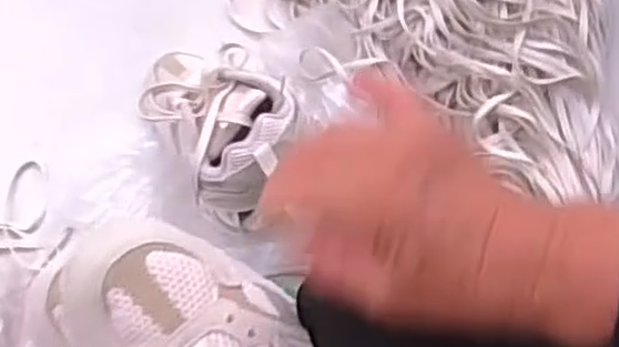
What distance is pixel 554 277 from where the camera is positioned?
0.260 m

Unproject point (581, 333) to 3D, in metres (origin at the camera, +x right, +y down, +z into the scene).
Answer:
(0.095, 0.055, 0.256)

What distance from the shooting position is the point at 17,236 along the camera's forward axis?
31.58 inches

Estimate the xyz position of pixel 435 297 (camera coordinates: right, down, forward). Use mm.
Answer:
(47, 45, 274)

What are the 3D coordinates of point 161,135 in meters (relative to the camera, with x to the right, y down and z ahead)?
(-0.151, -0.040, 0.785)

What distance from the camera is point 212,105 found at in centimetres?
68.1

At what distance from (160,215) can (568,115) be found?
421mm

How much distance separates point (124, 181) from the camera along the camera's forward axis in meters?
0.747

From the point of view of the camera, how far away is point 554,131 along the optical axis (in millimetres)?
734

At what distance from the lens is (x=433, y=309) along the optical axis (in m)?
0.277

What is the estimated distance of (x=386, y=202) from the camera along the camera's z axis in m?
0.271

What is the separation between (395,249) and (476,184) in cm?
4.0

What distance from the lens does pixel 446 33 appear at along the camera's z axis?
72.8 cm

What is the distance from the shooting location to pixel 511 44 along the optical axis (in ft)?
2.395
